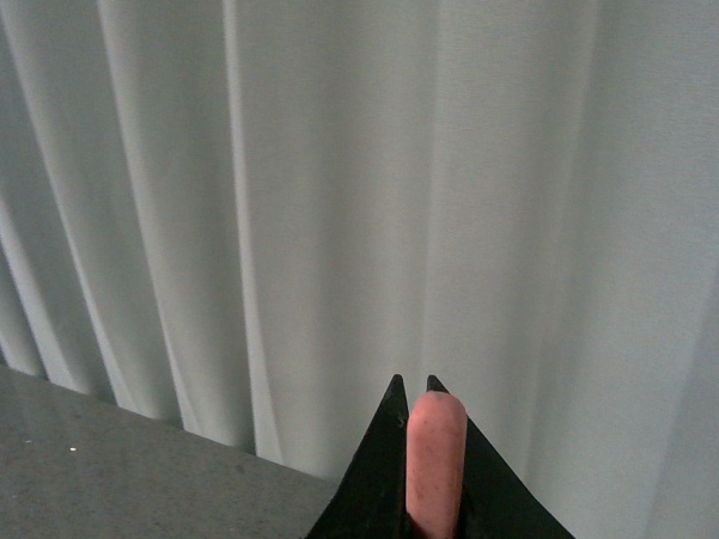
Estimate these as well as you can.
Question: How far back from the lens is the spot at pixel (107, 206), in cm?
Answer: Around 55.3 cm.

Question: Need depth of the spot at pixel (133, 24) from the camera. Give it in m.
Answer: Around 0.420 m.

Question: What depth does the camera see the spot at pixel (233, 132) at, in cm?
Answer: Around 41.3 cm.

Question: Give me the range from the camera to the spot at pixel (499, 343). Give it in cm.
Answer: Around 40.5 cm.

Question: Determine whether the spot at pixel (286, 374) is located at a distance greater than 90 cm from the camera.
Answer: No.

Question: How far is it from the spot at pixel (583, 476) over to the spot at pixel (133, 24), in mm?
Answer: Around 564 mm.

